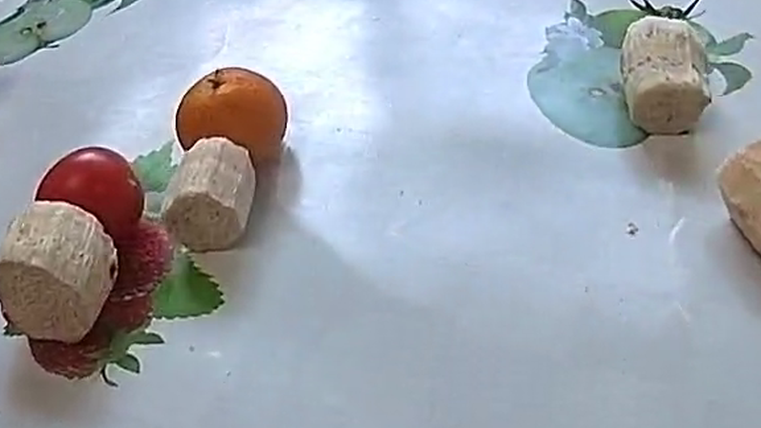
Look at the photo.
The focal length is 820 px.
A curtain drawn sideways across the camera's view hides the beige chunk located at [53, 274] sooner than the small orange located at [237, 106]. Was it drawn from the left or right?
left
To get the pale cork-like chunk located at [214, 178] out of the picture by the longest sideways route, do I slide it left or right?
right
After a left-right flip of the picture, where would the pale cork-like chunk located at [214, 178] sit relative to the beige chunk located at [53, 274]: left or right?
left
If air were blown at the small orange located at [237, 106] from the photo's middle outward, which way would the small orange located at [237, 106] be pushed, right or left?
left
